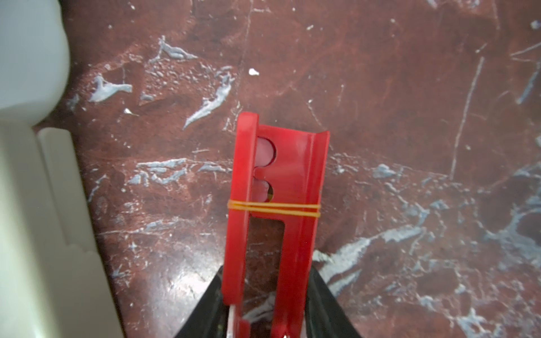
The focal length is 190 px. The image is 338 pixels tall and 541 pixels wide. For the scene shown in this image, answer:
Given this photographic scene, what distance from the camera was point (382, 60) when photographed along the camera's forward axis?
0.332 feet

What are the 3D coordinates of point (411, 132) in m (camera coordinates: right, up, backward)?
(0.077, 0.017, -0.101)

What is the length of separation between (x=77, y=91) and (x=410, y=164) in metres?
0.19

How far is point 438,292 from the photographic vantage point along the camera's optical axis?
10.0 centimetres

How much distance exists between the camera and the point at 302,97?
0.10 metres

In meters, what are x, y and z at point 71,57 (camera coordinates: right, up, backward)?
(-0.115, 0.060, -0.111)

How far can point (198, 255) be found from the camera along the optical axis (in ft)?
0.35

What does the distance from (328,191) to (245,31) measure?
0.09 meters

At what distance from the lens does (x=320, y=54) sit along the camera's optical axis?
0.10 meters

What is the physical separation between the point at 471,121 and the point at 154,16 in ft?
0.59

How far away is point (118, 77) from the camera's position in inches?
4.32

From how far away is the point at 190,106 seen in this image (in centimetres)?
10.7

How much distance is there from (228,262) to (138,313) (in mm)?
85

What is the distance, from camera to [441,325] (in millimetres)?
100
